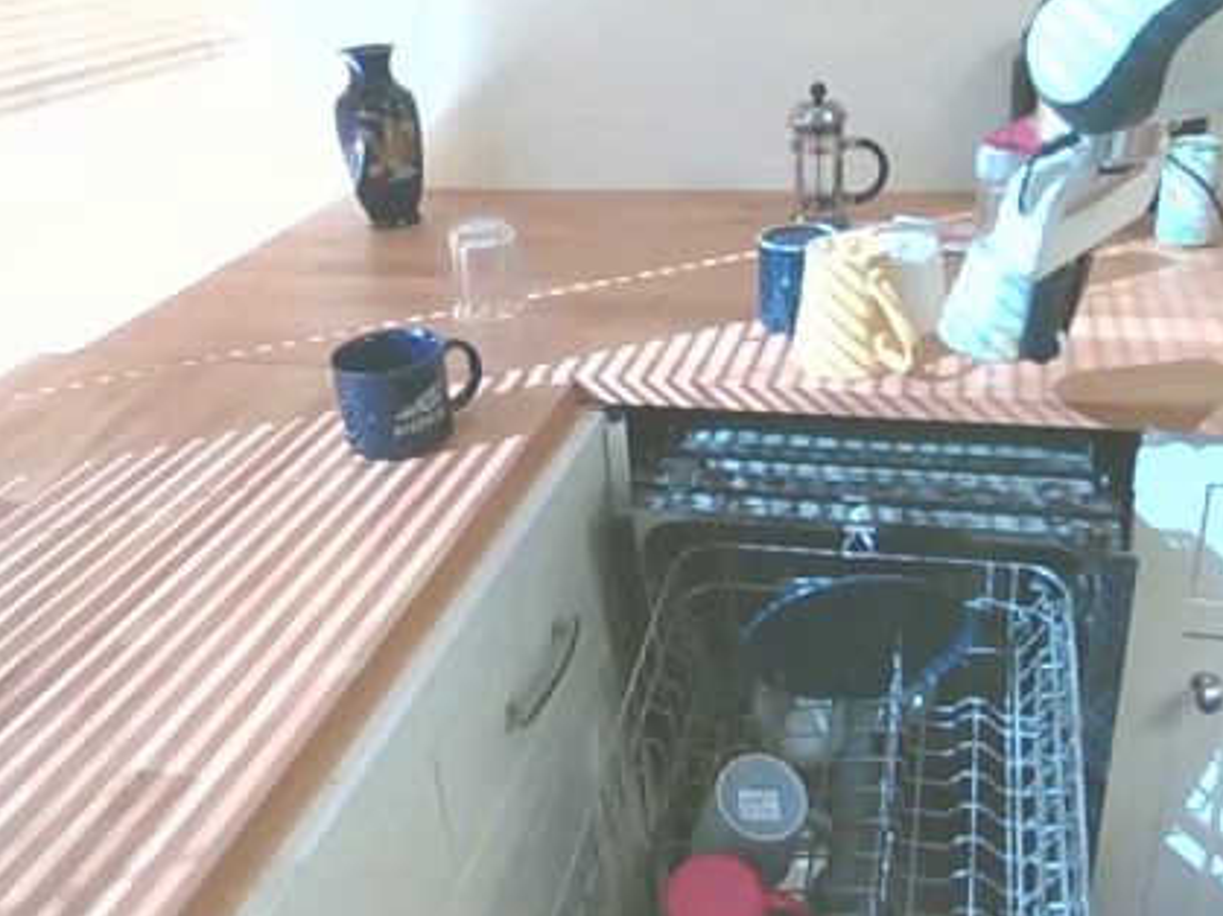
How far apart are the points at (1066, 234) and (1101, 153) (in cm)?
6.1
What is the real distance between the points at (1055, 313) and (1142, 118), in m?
0.243
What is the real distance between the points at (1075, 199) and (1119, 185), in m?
0.072
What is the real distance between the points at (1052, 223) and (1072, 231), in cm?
4.0
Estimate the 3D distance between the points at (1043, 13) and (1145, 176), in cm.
26.0
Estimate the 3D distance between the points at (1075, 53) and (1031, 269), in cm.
18.0
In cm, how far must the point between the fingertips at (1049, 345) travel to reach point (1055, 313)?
3.9
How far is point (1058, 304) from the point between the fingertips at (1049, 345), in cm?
4.8
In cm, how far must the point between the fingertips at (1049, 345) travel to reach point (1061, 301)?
5.2
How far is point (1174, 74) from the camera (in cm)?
65.8
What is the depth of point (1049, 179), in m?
0.786
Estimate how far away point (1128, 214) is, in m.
0.894
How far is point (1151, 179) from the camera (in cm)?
90.3
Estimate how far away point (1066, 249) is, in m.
0.832
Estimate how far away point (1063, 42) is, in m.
0.672
